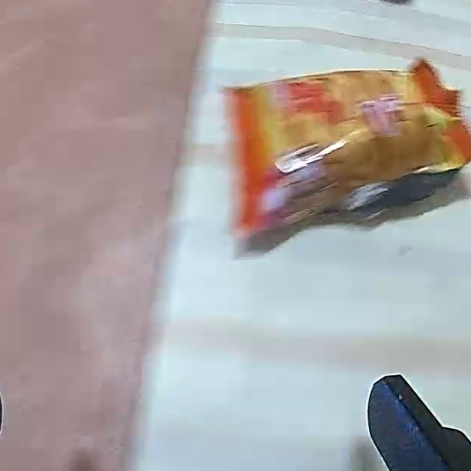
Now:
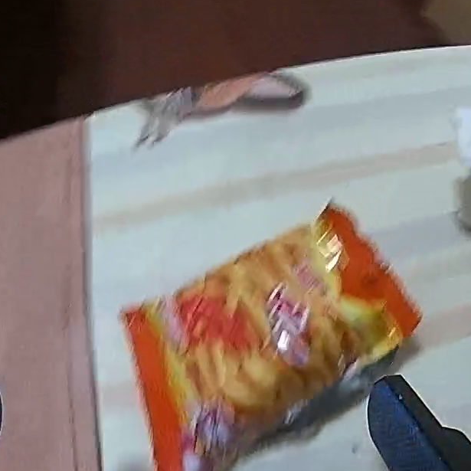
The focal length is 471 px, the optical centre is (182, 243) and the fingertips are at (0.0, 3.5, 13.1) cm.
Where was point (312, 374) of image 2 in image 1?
[390, 159]
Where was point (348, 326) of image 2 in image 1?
[427, 125]
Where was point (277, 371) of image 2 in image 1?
[365, 140]
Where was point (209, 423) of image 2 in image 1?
[298, 166]
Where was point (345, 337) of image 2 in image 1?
[423, 134]
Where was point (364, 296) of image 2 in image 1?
[445, 110]
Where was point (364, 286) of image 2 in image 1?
[446, 102]
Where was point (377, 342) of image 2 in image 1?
[442, 161]
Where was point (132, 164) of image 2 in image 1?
out of view
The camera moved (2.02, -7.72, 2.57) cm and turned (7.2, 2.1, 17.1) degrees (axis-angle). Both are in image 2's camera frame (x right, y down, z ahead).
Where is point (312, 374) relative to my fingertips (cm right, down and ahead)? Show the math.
Same point in image 1: (390, 159)
Lens distortion: too large to triangulate
Depth: about 14.8 cm
Right of the camera: about 4.3 cm
Down from the camera: about 4.3 cm
From the fingertips = (right, down, depth) - fingertips = (4.3, 4.3, 14.8) - (0.0, 3.5, 13.1) = (4.3, 0.8, 1.7) cm
Between the fingers? maybe
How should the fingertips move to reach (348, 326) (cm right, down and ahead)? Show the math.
Same point in image 1: (427, 125)
Lens distortion: too large to triangulate
Depth: about 14.8 cm
Right of the camera: about 5.5 cm
Down from the camera: about 2.8 cm
From the fingertips = (right, down, depth) - fingertips = (5.5, 2.8, 14.8) - (0.0, 3.5, 13.1) = (5.5, -0.7, 1.7) cm
Between the fingers? no
